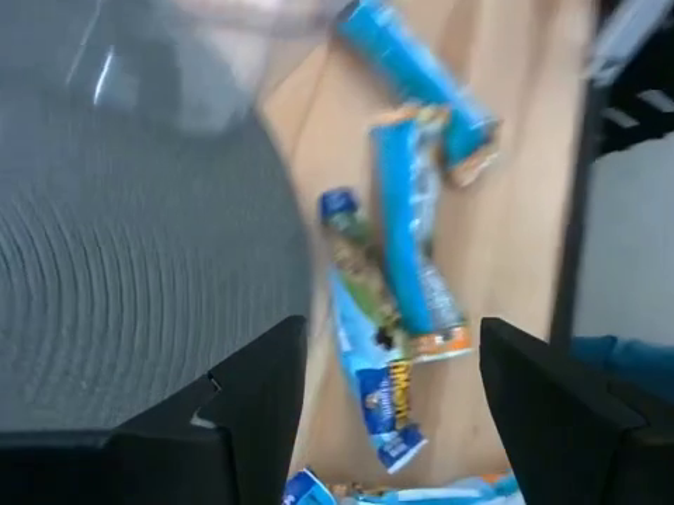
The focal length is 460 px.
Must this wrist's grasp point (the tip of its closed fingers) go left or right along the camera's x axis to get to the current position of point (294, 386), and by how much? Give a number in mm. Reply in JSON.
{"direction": "left", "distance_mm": 22}

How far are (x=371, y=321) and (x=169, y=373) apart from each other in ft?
0.303

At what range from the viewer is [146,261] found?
19.5 centimetres

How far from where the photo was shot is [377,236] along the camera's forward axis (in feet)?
0.780

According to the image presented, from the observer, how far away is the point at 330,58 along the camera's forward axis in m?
0.245

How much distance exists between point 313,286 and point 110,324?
0.294 feet

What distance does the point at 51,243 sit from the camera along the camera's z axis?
0.182m

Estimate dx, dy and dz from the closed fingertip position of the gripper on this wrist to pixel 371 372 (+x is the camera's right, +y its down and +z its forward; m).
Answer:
(0.003, 0.037, 0.109)

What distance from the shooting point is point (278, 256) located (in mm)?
218

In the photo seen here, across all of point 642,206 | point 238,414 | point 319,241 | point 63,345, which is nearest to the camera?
point 238,414

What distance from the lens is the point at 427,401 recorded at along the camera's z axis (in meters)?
0.238

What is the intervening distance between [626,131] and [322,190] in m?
0.450

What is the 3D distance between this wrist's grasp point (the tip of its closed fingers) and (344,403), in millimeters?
123

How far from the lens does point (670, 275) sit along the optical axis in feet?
4.456

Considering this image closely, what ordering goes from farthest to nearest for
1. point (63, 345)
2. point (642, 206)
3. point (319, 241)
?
point (642, 206) > point (319, 241) > point (63, 345)

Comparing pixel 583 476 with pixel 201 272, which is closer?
pixel 583 476

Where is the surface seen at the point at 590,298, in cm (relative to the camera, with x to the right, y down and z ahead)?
(69.1, 12.4, 120.8)

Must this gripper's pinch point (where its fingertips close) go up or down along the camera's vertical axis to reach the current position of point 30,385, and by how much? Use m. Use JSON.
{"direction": "down", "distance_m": 0.029}

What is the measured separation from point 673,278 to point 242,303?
1.584m

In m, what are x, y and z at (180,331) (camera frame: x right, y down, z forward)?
(-0.067, 0.034, 0.196)

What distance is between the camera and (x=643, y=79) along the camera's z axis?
0.437 metres

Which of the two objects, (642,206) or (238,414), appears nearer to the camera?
(238,414)

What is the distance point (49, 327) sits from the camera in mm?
177

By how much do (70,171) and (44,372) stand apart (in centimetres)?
8.0

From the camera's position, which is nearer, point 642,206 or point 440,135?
point 440,135

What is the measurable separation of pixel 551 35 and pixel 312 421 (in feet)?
1.004

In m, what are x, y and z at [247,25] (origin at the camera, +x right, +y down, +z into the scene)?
(-0.044, -0.114, 0.229)
